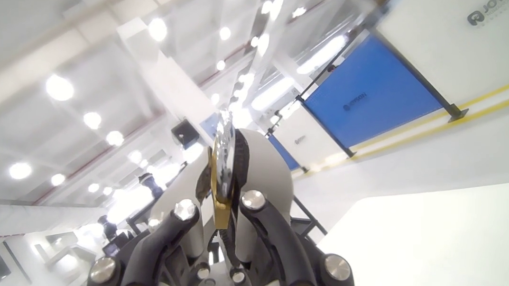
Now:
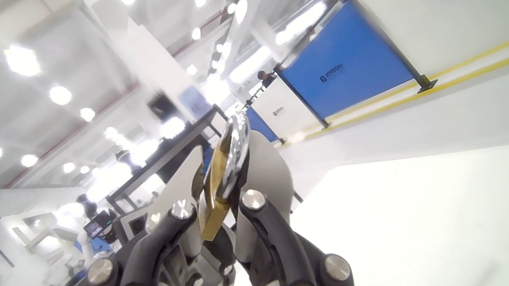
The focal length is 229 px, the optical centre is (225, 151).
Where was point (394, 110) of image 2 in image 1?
[423, 140]
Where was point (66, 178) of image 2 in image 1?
[89, 198]
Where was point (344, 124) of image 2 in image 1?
[369, 153]
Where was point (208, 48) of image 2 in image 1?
[231, 78]
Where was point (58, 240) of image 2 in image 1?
[76, 260]
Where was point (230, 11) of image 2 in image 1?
[253, 44]
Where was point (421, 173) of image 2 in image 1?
[459, 209]
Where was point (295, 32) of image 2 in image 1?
[316, 64]
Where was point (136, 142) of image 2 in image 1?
[158, 166]
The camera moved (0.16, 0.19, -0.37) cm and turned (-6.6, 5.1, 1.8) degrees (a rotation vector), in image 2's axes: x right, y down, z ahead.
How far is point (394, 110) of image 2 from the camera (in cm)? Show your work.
Same point in image 1: (423, 140)
Lens distortion: too large to triangulate
Depth by eye ≈ 206.3 cm
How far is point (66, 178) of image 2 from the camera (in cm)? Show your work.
Same point in image 1: (89, 198)
Lens distortion: small
Corrected for the turn = (89, 198) rotated by (6.6, -5.1, -1.8) degrees = (64, 178)
Disparity in x = 64 - 66 = -2 px, too small to triangulate
Depth by eye ≈ 542.9 cm
